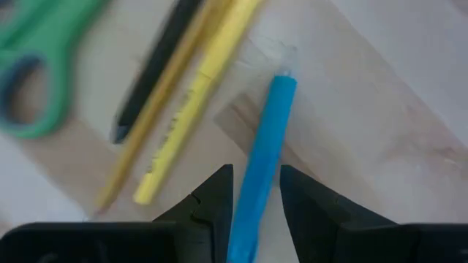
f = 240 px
Input: In the camera's view, would moving the gripper a little to the left bring it sideways nearer to the black pen near (168, 44)?
Output: yes
Input: From the camera's view, which side of the blue pen near (265, 153) faces away from the pencil near (184, 52), left or right, so a sideways reach there won't hit the pencil near (184, 52)?
Output: right
Input: To pan the camera from the blue pen near (265, 153) toward the pencil near (184, 52), which way should it turn, right or left?
Output: left
Input: After applying np.flipud to the image, which would appear lower, the blue pen near (265, 153) or the yellow pen near (227, 39)?
Output: the yellow pen
